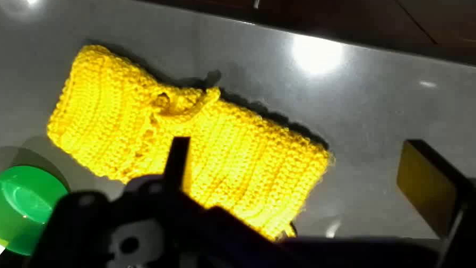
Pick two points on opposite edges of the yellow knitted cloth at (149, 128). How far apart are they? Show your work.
True size ≈ 27.3 cm
Edge pixels: (61, 96), (311, 188)
Size in the image = √((311 − 61)² + (188 − 96)²) = 266 px
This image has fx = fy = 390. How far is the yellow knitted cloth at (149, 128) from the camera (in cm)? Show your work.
Distance = focal length × true size ÷ size in the image = 390 × 27.3 ÷ 266 = 40.0 cm
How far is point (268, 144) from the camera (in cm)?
37.6
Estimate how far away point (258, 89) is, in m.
0.38
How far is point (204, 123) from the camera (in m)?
0.38
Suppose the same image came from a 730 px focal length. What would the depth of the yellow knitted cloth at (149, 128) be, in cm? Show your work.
Distance = focal length × true size ÷ size in the image = 730 × 27.3 ÷ 266 = 74.9 cm
